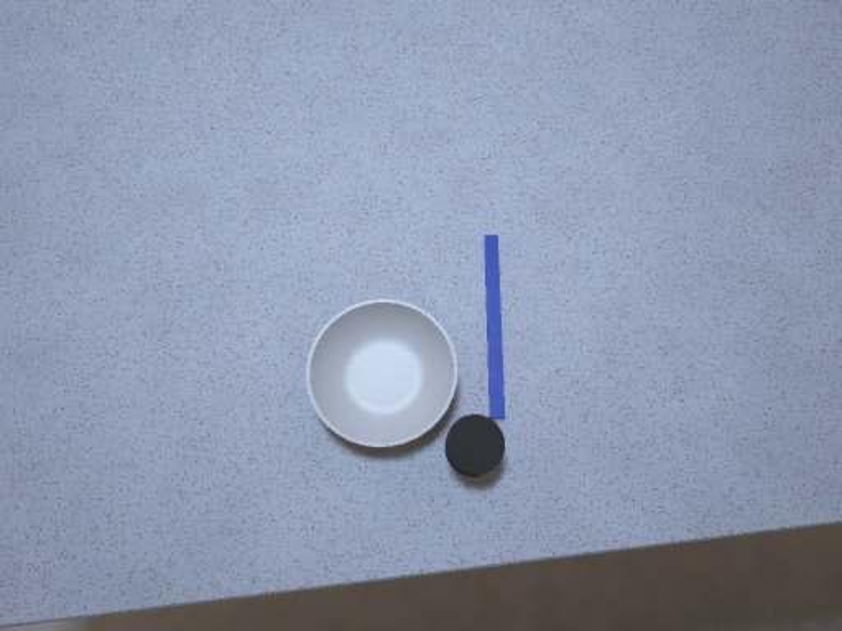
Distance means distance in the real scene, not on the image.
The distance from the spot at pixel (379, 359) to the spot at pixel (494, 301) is 4.7 in.
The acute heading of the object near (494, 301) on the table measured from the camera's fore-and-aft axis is 1 degree.
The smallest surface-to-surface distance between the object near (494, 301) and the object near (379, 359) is 1.4 in.
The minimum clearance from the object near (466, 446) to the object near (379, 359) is 0.4 in.
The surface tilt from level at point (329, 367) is 37 degrees.
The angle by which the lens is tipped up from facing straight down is 20 degrees.
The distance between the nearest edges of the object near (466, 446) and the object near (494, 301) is 0.2 in.
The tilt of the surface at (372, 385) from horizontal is 0 degrees.
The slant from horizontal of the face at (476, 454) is 0 degrees.
